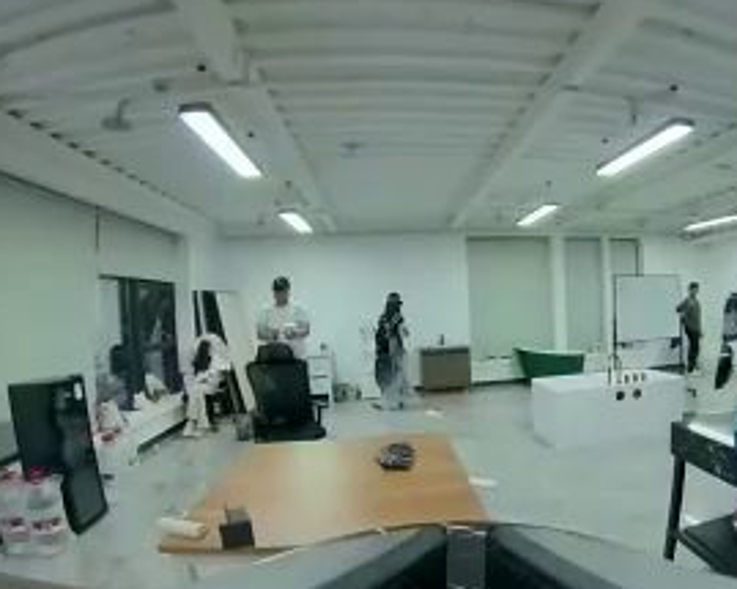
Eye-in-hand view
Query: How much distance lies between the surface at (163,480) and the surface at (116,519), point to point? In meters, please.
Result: 0.81
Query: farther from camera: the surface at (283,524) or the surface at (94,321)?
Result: surface at (94,321)
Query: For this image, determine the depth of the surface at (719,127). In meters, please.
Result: 2.76
